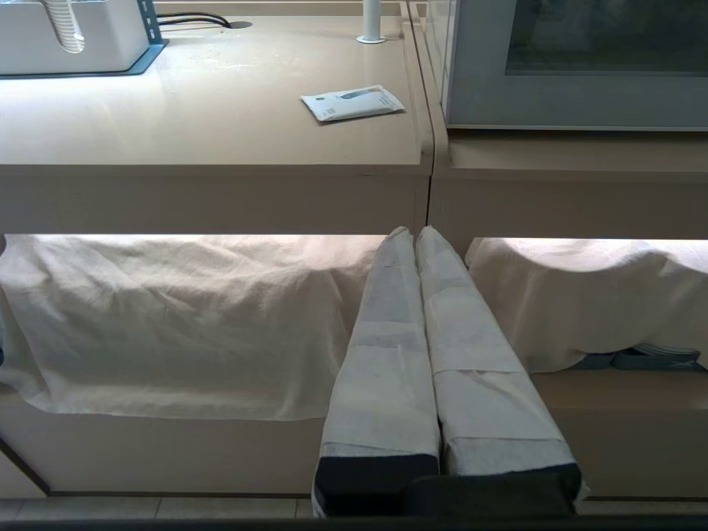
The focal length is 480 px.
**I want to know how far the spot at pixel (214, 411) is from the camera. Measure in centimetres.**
88.8 centimetres.

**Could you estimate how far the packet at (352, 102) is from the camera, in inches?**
26.4 inches.

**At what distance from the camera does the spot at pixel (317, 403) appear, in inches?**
34.4 inches.

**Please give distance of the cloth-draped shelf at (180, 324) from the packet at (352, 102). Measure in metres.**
0.496 metres.

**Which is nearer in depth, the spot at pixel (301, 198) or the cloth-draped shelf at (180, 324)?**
The spot at pixel (301, 198).

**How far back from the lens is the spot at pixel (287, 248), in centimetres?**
88.1 centimetres.

